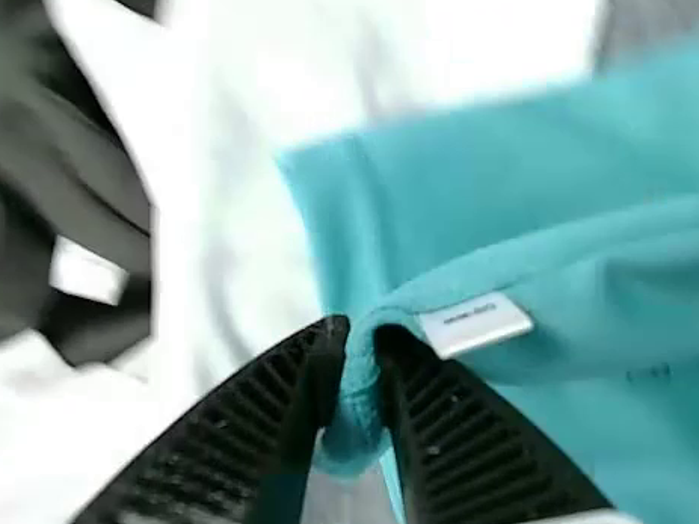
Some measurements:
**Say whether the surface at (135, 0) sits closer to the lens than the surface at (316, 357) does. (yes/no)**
no

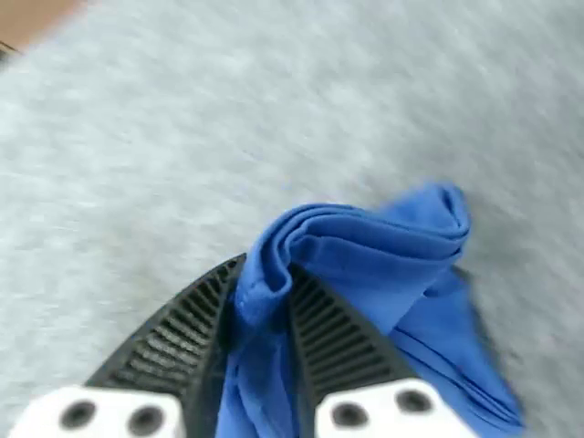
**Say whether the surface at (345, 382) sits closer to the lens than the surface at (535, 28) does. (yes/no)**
yes

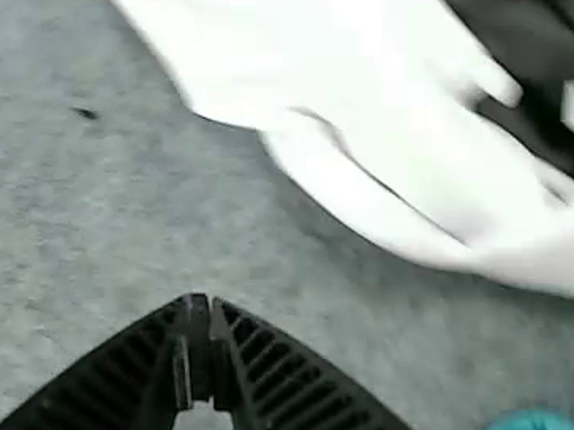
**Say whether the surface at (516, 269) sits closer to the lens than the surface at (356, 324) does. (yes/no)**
yes

